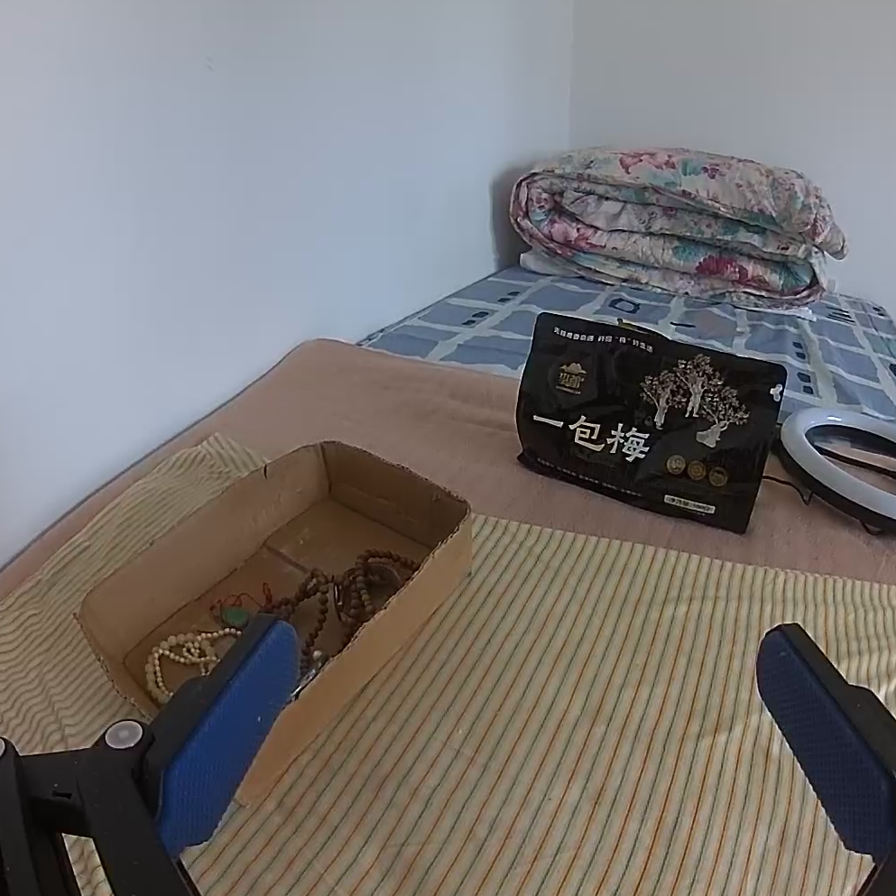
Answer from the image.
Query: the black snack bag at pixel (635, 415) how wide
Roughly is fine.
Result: ~15 centimeters
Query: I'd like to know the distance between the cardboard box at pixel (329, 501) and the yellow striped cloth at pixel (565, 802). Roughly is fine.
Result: ~32 centimeters
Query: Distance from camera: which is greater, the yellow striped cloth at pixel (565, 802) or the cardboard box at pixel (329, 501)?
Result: the cardboard box
